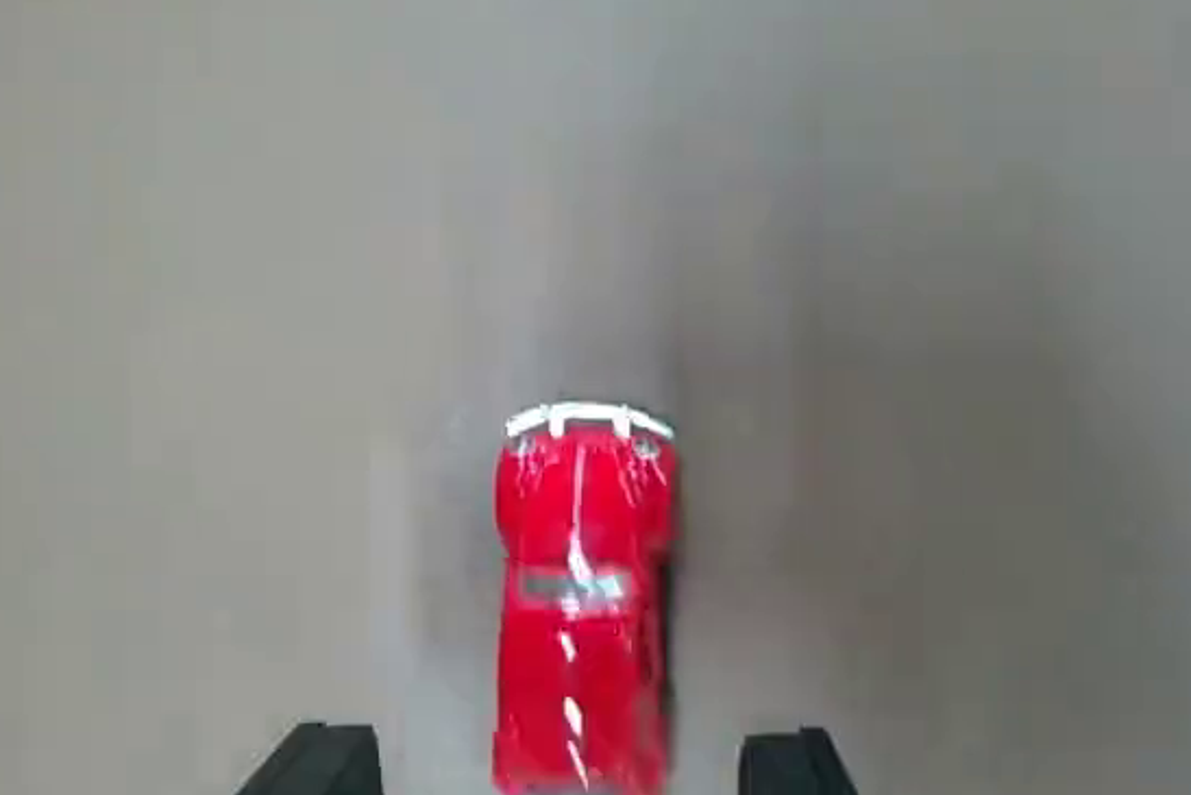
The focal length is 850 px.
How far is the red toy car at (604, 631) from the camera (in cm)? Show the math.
Actual size: about 4.0 cm
Edges: (501, 630), (662, 632)
Size in the image = sqrt((662 - 501)^2 + (632 - 630)^2) = 161 px
Depth = focal length * actual size / size in the image = 850 * 4.0 / 161 = 21.1 cm
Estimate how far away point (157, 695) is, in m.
0.242
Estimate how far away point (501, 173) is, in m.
0.225
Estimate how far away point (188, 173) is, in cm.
23.2
